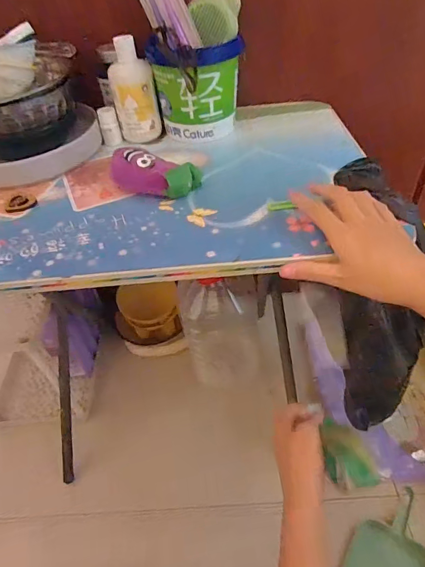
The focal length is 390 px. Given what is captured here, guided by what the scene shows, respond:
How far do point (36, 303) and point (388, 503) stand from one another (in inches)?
27.90

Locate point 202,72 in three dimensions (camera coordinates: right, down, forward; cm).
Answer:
(-1.4, -29.5, 54.0)

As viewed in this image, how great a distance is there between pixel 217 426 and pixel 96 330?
368 millimetres

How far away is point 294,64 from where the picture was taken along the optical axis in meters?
0.66

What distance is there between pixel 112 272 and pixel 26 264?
96mm

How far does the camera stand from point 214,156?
553mm

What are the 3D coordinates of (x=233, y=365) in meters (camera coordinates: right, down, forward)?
(0.050, 0.192, 0.903)

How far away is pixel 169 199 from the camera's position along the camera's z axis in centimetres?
47.0

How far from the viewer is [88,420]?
824mm

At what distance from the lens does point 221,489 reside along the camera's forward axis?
0.84m

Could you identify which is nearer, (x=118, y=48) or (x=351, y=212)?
(x=351, y=212)

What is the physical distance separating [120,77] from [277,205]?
295 millimetres

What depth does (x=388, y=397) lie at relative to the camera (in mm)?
525

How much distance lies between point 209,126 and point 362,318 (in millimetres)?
352

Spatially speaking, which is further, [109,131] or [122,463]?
[122,463]

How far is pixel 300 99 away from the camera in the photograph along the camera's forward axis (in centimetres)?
68.4

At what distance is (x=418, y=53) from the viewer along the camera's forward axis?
63.7 centimetres

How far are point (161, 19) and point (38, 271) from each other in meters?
0.39

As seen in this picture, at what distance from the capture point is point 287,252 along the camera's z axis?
395mm

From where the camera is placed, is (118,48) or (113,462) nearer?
(118,48)

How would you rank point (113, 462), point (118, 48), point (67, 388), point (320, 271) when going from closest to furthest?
point (320, 271), point (118, 48), point (67, 388), point (113, 462)

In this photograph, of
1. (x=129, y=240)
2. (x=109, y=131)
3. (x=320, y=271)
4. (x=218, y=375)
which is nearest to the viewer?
(x=320, y=271)

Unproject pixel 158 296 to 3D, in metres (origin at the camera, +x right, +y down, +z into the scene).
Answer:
(-0.121, 0.028, 0.861)
